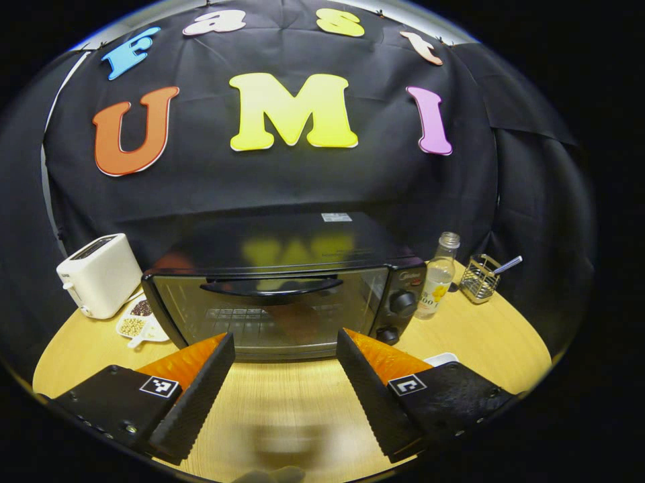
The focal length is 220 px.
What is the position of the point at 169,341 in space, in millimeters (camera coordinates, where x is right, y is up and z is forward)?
(-264, -205, 270)

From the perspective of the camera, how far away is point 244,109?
42.0cm

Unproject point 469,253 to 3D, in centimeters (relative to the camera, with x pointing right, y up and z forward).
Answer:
(67.3, -5.4, 80.0)

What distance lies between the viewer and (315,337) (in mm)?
254

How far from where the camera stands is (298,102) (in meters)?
0.451

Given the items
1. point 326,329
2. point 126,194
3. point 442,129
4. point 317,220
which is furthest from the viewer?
point 442,129

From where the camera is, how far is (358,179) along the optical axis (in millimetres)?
561

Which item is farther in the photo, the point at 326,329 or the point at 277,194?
the point at 277,194

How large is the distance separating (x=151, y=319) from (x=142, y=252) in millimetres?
270

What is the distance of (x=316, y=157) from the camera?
20.17 inches

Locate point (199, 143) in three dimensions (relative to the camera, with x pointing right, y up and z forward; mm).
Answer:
(-294, 283, 416)

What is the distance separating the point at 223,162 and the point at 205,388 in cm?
52.6

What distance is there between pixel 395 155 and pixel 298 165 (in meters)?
0.292

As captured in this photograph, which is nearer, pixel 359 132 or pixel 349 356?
pixel 349 356

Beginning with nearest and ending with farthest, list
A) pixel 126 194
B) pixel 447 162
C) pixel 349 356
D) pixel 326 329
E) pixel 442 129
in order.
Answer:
pixel 349 356 → pixel 326 329 → pixel 126 194 → pixel 442 129 → pixel 447 162

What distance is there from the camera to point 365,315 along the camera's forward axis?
24.5 cm

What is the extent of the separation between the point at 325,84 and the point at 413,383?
2.231 ft

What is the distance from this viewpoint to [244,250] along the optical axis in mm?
234

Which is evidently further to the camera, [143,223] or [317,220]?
[143,223]

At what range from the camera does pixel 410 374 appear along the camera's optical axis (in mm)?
82

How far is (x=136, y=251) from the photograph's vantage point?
43.3 cm

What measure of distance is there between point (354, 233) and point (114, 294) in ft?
1.642

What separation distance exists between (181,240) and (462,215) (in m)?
0.888
